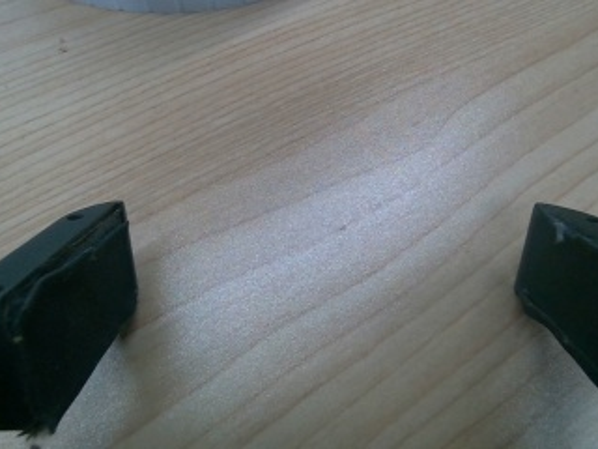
Depth-wise, point <109, 324> or point <382, 70>: which comes first? Return JSON.

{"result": "point <109, 324>"}

Point <227, 135> to point <92, 214>, how far? [millimetres] Return JSON.

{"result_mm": 49}

what is distance between point <109, 324> and point <243, 128>
[millimetres] Return JSON.

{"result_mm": 65}

Which object, point <213, 199> or point <92, 214>, has more distance to the camera? Return JSON.

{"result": "point <213, 199>"}

What distance separates point <419, 189> from point <213, 199>? [millimetres] Return JSON.

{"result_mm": 57}

Range to point <243, 128>? [millimetres] Return JSON.

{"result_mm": 118}

the camera and point <419, 189> less than 180mm apart? Return JSON.

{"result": true}

what depth is point <227, 135> at
[millimetres] Return JSON.

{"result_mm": 117}

